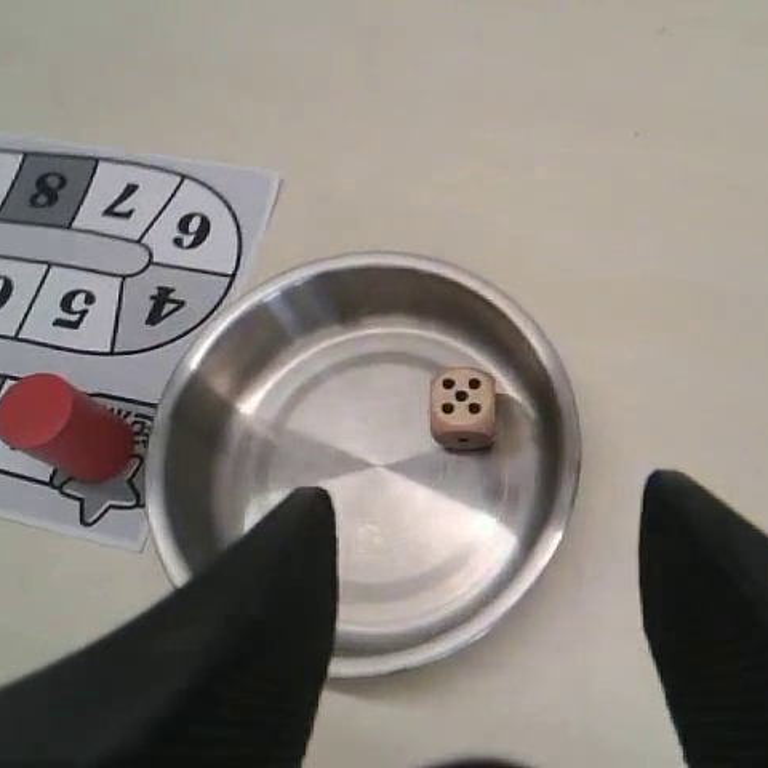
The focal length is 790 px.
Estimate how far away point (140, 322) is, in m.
0.41
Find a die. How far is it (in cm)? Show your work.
Location: (463, 392)
Edge pixels: (462, 368), (462, 450)
Size in the image = 450 - 368 = 82 px
True size ≈ 3.7 cm
Distance from the camera = focal length · true size / size in the image = 790 · 3.7 / 82 = 35.6 cm
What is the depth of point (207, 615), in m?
0.08
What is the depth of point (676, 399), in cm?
36.1
